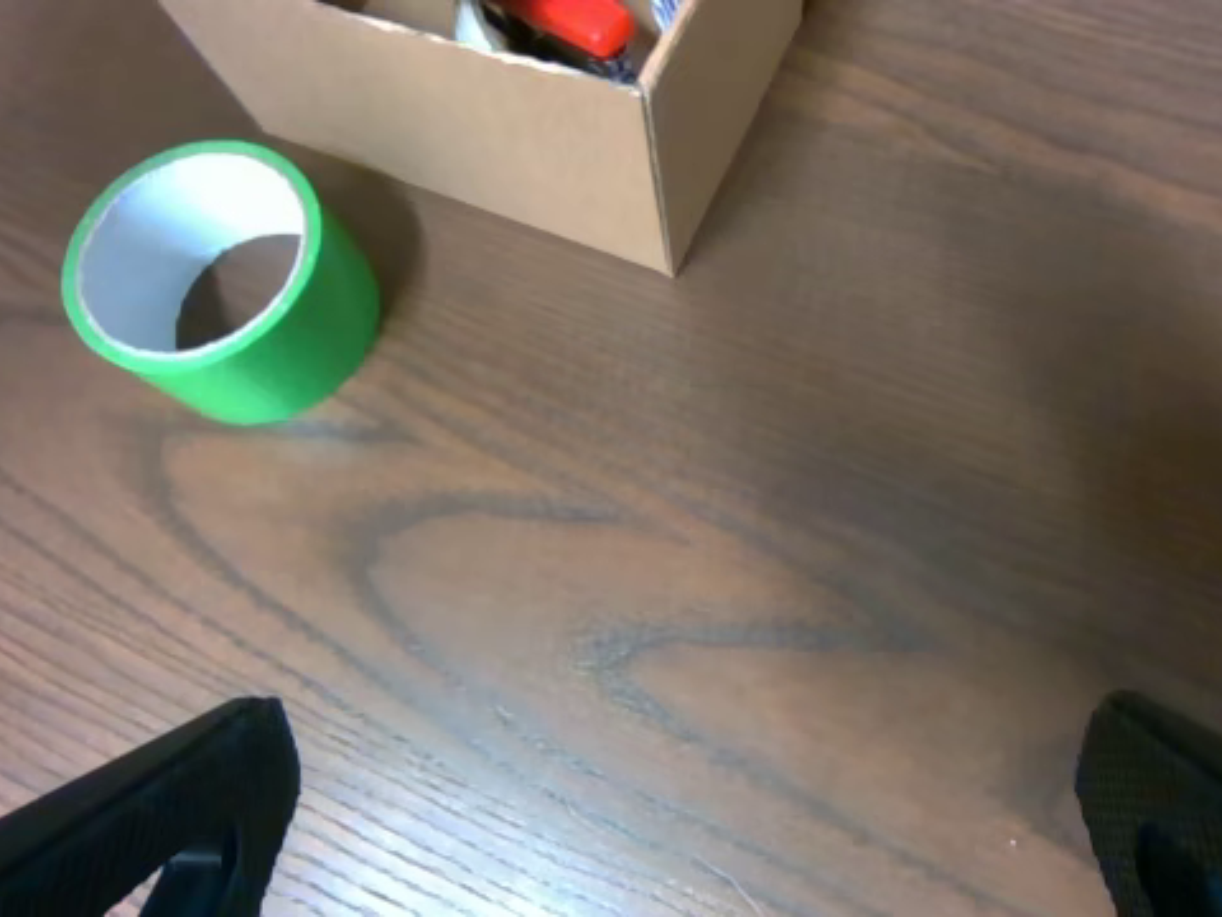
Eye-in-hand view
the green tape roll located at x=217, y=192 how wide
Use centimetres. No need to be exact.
10 cm.

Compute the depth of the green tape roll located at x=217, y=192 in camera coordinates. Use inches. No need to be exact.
12 in.

